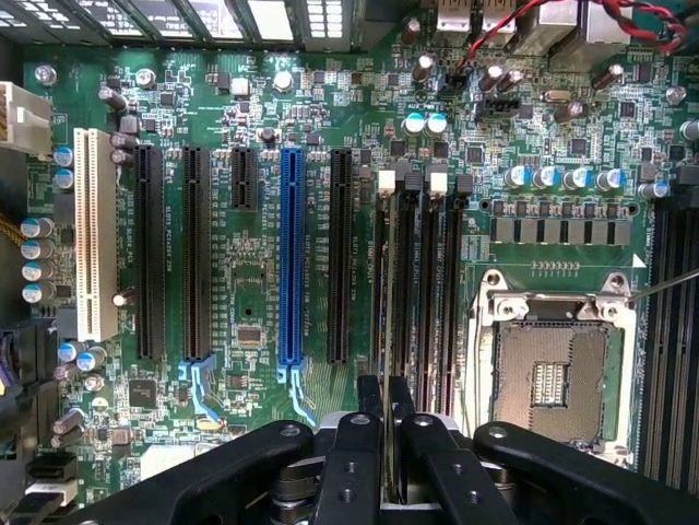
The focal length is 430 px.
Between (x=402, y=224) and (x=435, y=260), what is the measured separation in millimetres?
21

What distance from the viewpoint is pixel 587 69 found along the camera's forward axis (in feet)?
0.60

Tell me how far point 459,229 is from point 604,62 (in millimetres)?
95

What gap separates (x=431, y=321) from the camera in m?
0.19

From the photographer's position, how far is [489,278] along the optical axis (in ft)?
0.62

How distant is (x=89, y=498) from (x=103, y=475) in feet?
0.04

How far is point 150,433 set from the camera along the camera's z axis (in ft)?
0.63

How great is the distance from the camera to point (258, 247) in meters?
0.19

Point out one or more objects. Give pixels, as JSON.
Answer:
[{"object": "ram", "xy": [388, 458]}]

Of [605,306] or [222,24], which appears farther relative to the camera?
[605,306]

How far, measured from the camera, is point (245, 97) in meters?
0.18

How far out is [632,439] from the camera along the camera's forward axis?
0.20 m

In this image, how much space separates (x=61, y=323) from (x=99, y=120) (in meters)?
0.09

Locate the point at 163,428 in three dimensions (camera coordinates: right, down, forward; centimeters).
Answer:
(-8.4, 7.2, 19.2)

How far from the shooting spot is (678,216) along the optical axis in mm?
184

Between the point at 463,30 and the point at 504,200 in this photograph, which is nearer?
the point at 463,30

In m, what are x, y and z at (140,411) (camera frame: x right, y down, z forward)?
(-0.094, 0.065, 0.192)
